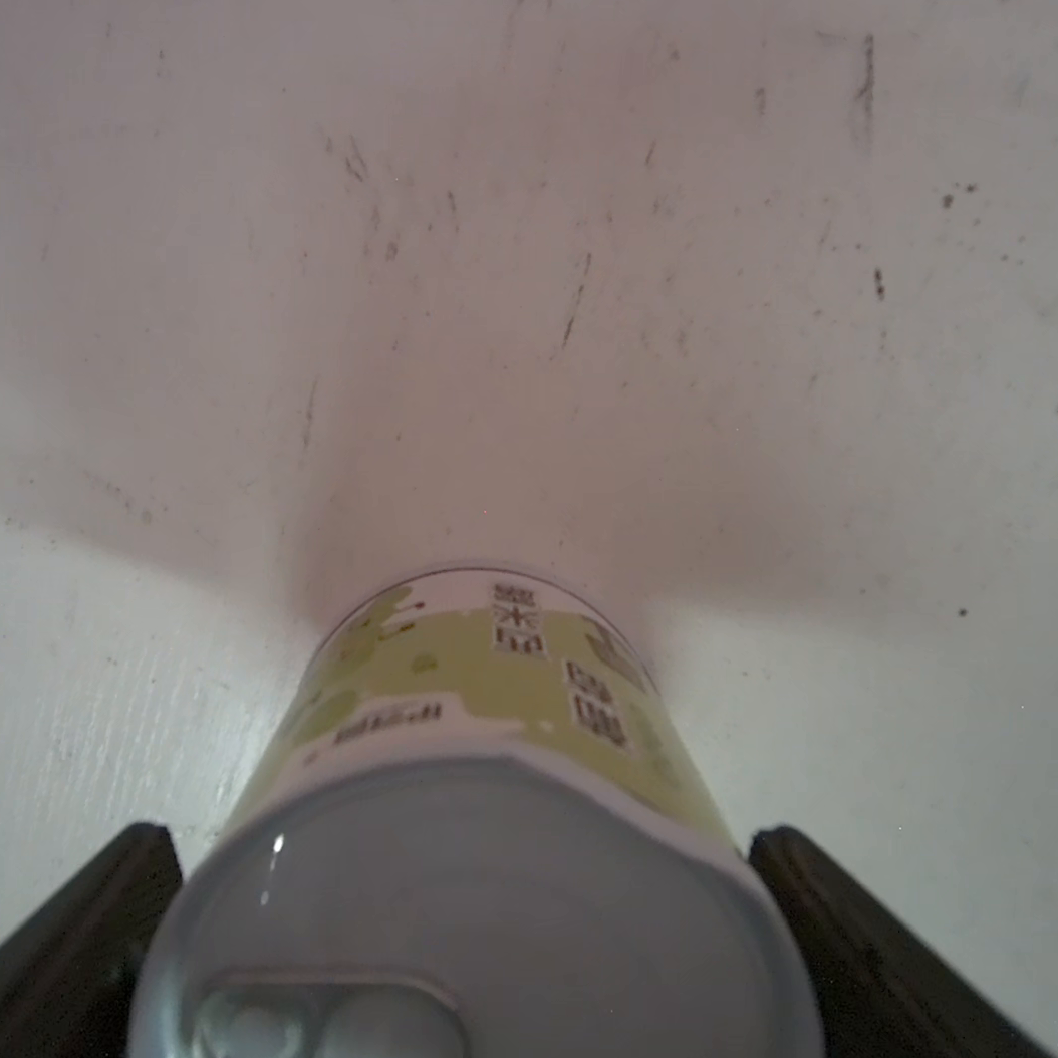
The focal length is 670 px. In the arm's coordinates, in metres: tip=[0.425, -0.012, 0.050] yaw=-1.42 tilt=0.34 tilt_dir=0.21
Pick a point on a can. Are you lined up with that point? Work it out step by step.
Can: at (493, 705)
Where the gripper would land: (458, 866)
Gap right in the picture: about 0.004 m
Gap up in the picture: about 0.029 m
Picture right, in the arm's axes = (cos(yaw), sin(yaw)) = (cos(-1.42), sin(-1.42)) = (0.150, -0.989)
Picture up, in the arm's axes = (-sin(yaw), cos(yaw)) = (0.989, 0.150)
Move = gap right * picture right + gap up * picture up = 0.004 * (0.150, -0.989) + 0.029 * (0.989, 0.150) = (0.029, 0.000) m
Target = tip + move = (0.425, -0.012) + (0.029, 0.000) = (0.454, -0.012) m
Distance to move = sqrt(0.029^2 + 0.000^2) = 0.029 m
Lined up (within 0.02 m)? 0.029 >= 0.02, so no
